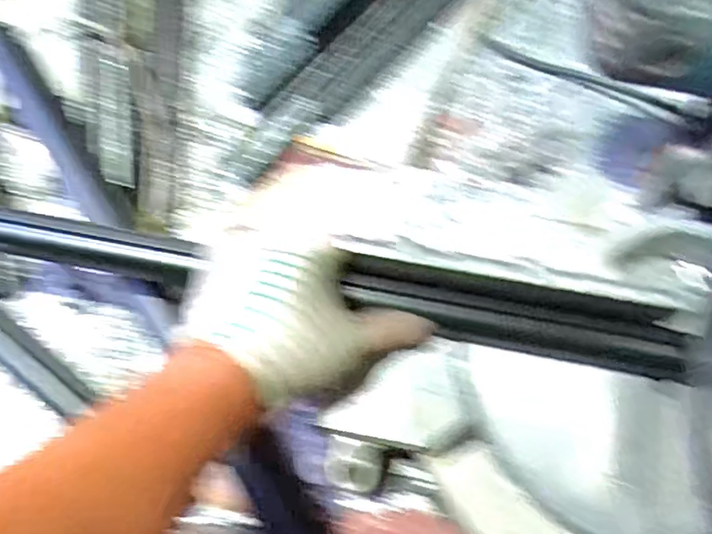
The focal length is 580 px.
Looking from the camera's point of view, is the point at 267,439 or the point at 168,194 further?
the point at 168,194

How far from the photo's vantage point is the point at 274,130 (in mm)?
550

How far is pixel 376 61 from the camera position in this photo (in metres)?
0.574

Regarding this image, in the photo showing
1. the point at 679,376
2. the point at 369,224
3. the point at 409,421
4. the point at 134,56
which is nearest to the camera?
the point at 679,376

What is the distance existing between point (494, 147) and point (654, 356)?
0.246 meters

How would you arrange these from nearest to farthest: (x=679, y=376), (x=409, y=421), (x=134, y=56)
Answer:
(x=679, y=376) < (x=409, y=421) < (x=134, y=56)

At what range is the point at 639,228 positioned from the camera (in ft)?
1.390

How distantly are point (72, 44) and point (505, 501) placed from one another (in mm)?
563

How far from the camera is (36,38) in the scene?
558mm

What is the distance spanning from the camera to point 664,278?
438 mm

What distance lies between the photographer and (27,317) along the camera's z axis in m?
0.529

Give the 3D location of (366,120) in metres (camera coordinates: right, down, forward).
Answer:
(0.010, -0.140, 0.560)

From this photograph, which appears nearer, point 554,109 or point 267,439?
point 267,439

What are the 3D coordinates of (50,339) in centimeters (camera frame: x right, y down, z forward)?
(-28.0, 6.7, 52.8)

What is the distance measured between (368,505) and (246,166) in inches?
12.52

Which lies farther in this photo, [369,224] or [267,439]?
[369,224]

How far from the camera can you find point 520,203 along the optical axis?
509mm

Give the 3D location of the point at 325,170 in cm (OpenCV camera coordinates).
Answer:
(-2.9, -9.1, 54.8)

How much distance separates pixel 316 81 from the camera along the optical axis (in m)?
0.559

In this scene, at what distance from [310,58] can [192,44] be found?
132 millimetres

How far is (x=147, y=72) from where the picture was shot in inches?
22.66

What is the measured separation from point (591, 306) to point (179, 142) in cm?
39.6

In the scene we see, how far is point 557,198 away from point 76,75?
46.2cm
